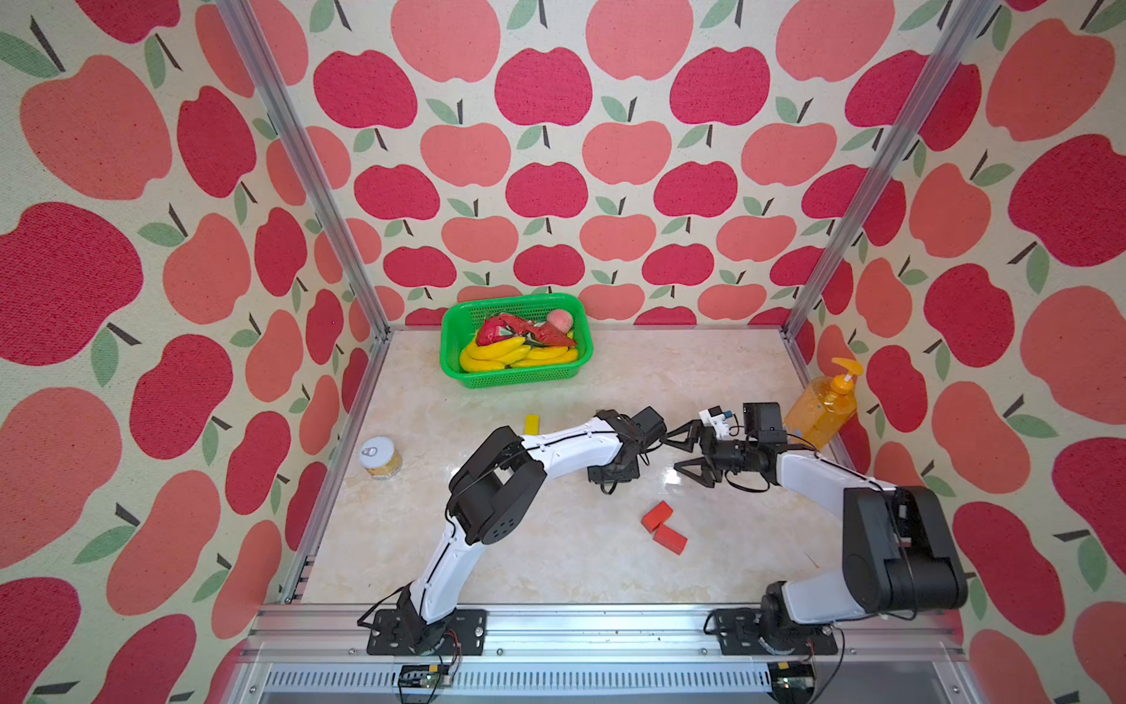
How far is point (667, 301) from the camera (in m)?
1.21
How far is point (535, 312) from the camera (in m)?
1.20
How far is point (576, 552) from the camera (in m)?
0.85
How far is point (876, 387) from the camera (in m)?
0.94
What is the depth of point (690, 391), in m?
1.10
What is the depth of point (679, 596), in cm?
79.7
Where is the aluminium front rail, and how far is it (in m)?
(896, 663), 0.777 m
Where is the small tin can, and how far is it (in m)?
(379, 455), 0.918 m
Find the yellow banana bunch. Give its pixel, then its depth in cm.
(503, 354), 106.4 cm
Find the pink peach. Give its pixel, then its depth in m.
(562, 318), 1.156 m
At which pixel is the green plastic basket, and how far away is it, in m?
(463, 317), 1.153 m
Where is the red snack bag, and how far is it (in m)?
(505, 327), 1.099 m
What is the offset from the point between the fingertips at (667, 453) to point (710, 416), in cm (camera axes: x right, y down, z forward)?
8.8, -7.6, -0.1
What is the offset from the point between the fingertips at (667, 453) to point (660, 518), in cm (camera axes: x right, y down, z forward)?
-1.8, 12.9, -1.1
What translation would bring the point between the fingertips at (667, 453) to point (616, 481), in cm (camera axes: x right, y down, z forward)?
-11.5, 3.9, -7.1
